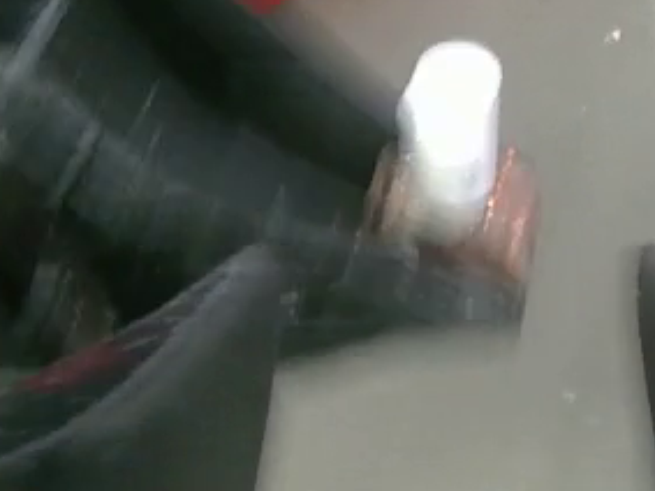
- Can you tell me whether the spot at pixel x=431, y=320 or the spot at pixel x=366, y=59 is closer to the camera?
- the spot at pixel x=431, y=320
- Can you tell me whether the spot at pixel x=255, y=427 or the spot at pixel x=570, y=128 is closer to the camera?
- the spot at pixel x=255, y=427
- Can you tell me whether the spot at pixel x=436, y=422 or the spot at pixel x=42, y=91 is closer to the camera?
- the spot at pixel x=42, y=91
